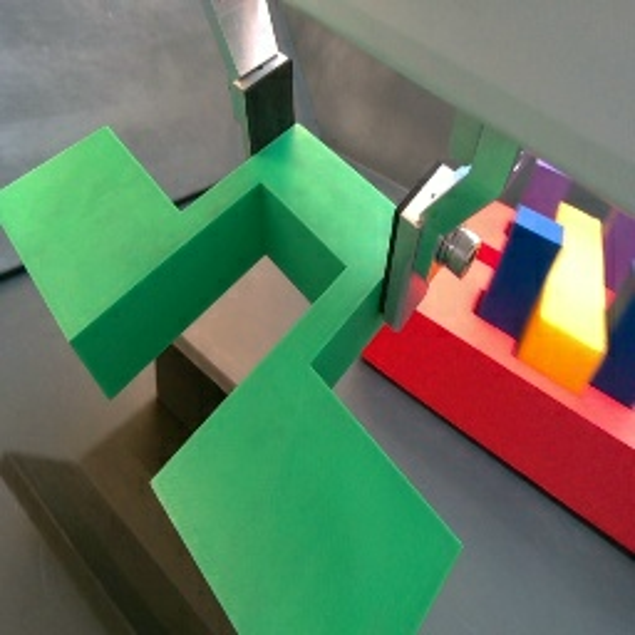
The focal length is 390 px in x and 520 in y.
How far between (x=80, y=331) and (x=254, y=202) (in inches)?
2.44

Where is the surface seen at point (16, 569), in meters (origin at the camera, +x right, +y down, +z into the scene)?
(-0.131, 0.084, 0.171)

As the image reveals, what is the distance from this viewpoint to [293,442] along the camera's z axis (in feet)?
0.31

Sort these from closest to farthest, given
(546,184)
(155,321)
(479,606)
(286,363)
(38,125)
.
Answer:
1. (286,363)
2. (155,321)
3. (479,606)
4. (38,125)
5. (546,184)

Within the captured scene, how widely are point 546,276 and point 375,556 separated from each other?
0.696 feet

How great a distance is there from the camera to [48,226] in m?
0.12

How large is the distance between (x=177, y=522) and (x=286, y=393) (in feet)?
0.11

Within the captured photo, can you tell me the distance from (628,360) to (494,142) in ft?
0.72

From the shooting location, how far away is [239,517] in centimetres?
9.0

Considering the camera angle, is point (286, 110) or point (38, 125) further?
point (38, 125)

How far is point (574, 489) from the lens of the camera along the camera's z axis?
24.0cm

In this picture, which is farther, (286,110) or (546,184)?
(546,184)

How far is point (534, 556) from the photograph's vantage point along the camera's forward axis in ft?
0.73

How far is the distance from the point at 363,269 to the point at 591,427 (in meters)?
0.19

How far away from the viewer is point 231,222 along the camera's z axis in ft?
0.43

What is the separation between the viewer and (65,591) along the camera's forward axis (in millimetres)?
169

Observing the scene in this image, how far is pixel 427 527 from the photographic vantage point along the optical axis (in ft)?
0.28

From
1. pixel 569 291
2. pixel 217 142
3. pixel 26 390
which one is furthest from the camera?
pixel 217 142

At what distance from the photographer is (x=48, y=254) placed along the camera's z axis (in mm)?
117

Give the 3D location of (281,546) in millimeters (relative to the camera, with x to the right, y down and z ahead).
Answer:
(-7, 39, 87)

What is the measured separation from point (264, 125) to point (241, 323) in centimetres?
17.9

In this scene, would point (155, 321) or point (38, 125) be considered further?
point (38, 125)

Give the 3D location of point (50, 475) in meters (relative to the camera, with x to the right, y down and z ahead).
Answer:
(-0.117, 0.054, 0.173)
